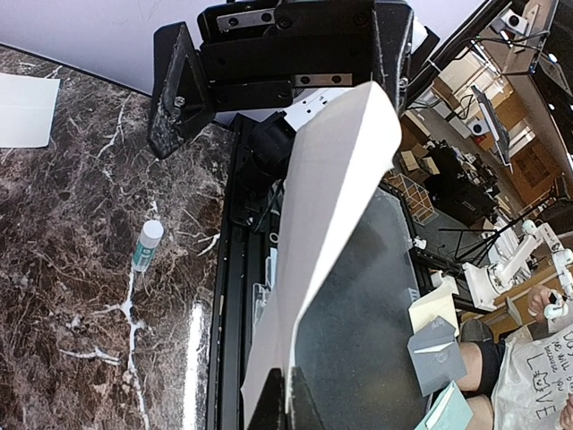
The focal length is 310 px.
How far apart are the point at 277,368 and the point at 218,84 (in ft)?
0.54

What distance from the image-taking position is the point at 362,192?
0.275 ft

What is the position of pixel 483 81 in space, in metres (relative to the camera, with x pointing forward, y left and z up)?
(3.733, -3.172, 2.099)

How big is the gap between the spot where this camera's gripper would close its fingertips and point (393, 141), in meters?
0.09

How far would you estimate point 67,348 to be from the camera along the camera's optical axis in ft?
0.85

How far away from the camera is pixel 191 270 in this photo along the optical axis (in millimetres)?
406

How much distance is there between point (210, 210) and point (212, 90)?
320 millimetres

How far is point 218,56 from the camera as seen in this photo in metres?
0.17

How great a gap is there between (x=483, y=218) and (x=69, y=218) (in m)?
4.24

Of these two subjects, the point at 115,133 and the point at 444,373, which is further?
the point at 444,373

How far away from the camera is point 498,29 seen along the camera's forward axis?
457 mm

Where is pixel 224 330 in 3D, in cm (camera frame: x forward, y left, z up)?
(38.3, 7.2, -15.0)

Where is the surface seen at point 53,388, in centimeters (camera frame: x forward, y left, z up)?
(22.6, 23.7, -18.0)

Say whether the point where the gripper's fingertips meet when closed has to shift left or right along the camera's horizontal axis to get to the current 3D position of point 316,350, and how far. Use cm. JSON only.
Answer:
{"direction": "right", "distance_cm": 5.4}

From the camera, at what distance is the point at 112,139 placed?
44.9 centimetres

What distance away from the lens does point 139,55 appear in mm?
537

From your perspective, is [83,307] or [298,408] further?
[83,307]

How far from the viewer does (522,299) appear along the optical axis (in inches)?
66.93

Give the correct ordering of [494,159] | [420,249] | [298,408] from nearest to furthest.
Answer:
[298,408] < [420,249] < [494,159]

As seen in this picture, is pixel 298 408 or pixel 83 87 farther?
pixel 83 87

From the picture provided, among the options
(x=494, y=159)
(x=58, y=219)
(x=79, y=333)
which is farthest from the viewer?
(x=494, y=159)

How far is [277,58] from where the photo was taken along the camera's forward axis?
0.16 m

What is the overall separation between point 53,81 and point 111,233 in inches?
13.67

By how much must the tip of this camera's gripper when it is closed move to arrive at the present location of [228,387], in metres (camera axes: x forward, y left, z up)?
(0.245, 0.065, -0.157)

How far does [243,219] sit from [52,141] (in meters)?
0.34

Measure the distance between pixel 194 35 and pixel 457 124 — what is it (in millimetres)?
650

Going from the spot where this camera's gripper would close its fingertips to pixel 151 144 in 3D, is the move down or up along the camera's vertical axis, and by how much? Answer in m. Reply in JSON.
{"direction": "up", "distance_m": 0.084}
